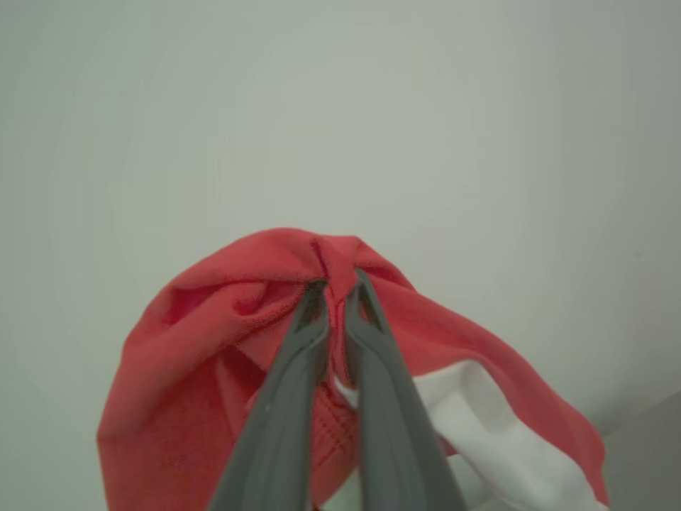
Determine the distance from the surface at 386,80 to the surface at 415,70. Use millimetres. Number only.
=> 46
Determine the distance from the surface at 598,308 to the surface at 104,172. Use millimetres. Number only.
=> 788
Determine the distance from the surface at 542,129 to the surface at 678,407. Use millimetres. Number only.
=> 527
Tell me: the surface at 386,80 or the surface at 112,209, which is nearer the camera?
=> surface at 112,209
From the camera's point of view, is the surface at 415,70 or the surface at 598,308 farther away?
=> surface at 598,308
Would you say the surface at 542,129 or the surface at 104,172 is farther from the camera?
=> surface at 542,129
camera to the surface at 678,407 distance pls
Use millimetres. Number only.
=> 556
